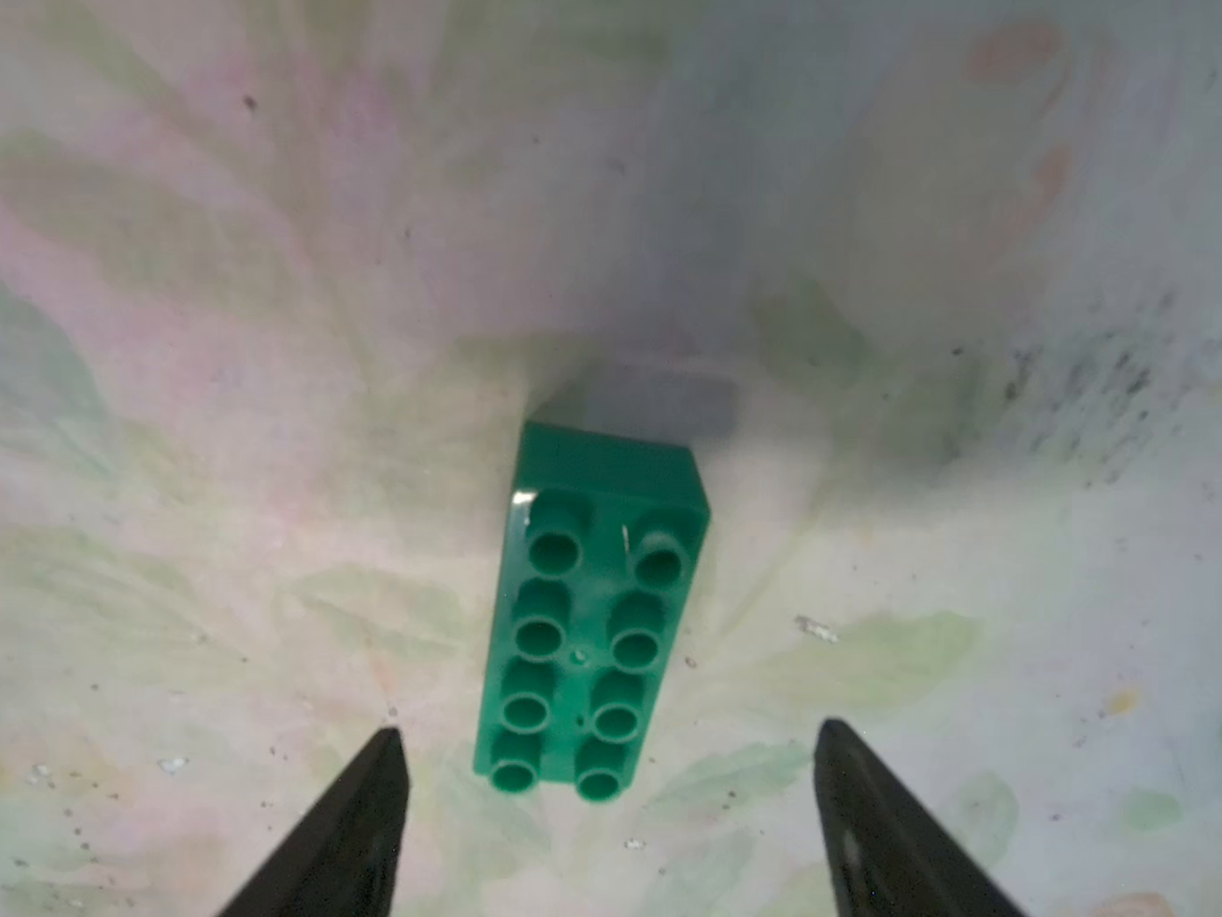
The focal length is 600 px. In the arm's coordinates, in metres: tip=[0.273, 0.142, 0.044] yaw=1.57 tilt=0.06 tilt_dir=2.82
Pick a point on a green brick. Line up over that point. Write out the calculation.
Green brick: pixel (599, 619)
Where the gripper would land: (599, 709)
Gap right in the image ≈ 0.000 m
Gap up in the image ≈ 0.016 m
Image right, in the arm's axes = (cos(yaw), sin(yaw)) = (cos(1.57), sin(1.57)) = (0.001, 1.000)
Image up, in the arm's axes = (-sin(yaw), cos(yaw)) = (-1.000, 0.001)
Move = gap right × image right + gap up × image up = 0.000 × (0.001, 1.000) + 0.016 × (-1.000, 0.001) = (-0.016, 0.000) m
New position = tip + move = (0.273, 0.142) + (-0.016, 0.000) = (0.257, 0.142) m
Length of the move = √((-0.016)² + 0.000²) = 0.016 m
Lined up to begin with (within 0.02 m)? 0.016 < 0.02, so yes
